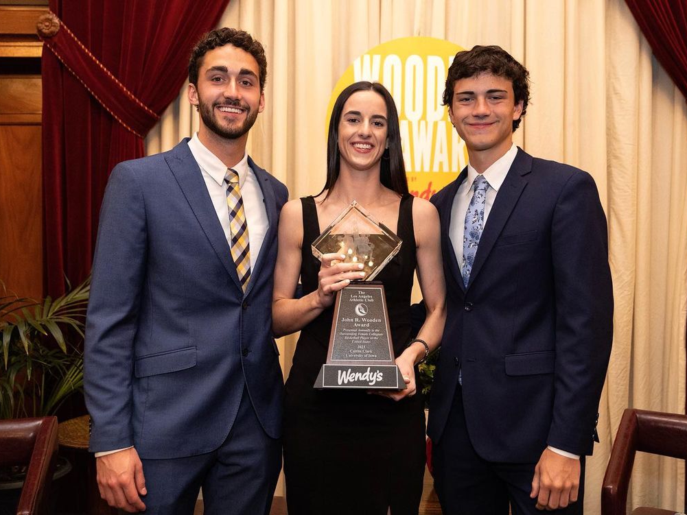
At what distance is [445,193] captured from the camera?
7.84 ft

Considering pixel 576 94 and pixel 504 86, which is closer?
pixel 504 86

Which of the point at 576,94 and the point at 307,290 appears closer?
the point at 307,290

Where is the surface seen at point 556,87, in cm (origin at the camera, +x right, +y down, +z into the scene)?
(133, -106, 391)

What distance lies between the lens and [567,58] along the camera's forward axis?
3.93 meters

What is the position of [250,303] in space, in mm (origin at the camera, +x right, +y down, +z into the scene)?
(-308, 153, 2088)

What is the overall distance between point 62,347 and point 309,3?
2.54 m

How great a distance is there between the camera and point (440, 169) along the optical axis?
4.02 meters

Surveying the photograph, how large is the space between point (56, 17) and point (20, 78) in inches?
23.7

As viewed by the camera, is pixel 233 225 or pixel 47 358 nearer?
pixel 233 225

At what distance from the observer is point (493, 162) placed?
2.21 metres

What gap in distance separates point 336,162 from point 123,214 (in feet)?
2.71

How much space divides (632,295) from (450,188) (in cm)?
217

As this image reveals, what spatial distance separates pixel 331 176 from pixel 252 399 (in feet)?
2.91

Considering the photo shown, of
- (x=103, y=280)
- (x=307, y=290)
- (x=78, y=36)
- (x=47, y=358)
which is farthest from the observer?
(x=78, y=36)

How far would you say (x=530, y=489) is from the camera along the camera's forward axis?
1999 mm

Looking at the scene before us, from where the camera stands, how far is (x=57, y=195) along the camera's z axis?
388 cm

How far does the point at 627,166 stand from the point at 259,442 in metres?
3.05

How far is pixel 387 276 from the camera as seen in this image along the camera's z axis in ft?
7.23

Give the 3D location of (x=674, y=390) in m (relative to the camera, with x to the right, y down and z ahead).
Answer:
(2.06, 0.83, 3.87)

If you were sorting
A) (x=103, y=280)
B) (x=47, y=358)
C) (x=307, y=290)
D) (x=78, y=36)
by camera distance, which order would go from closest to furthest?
(x=103, y=280) < (x=307, y=290) < (x=47, y=358) < (x=78, y=36)

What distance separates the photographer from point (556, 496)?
6.26 ft

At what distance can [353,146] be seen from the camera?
7.51ft
